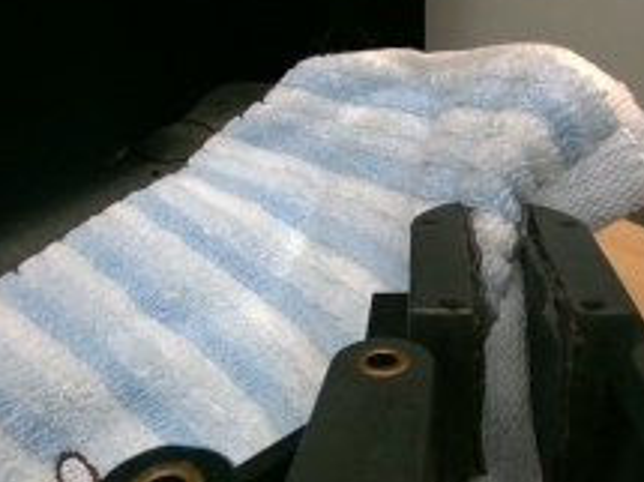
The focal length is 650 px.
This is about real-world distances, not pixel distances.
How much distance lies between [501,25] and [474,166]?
140.9 cm

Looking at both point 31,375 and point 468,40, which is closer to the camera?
point 31,375

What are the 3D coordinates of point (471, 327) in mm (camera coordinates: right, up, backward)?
(19, -11, -80)

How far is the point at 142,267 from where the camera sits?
160mm

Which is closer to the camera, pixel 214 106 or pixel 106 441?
pixel 106 441

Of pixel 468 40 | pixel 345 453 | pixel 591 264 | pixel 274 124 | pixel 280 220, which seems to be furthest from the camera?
pixel 468 40

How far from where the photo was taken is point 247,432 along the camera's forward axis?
11.9cm

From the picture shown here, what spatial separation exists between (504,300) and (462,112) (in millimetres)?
69

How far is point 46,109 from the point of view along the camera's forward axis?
51.66 inches

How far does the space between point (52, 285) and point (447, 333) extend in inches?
4.13

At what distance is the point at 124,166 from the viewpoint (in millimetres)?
1525

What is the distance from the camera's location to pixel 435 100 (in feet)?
0.548

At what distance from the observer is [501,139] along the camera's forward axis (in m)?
0.131

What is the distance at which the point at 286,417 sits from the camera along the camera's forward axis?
0.119m

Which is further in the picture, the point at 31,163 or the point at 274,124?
the point at 31,163

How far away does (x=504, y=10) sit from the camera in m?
1.380

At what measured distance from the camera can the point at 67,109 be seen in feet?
4.377

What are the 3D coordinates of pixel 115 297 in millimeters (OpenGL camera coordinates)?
(-44, -12, -152)

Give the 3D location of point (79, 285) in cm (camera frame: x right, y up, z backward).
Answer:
(-5.2, -1.0, -15.5)

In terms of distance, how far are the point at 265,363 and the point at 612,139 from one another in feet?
0.279

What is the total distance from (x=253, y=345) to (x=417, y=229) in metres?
0.049

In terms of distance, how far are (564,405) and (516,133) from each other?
0.069 meters

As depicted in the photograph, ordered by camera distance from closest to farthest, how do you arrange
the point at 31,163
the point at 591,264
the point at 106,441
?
1. the point at 591,264
2. the point at 106,441
3. the point at 31,163
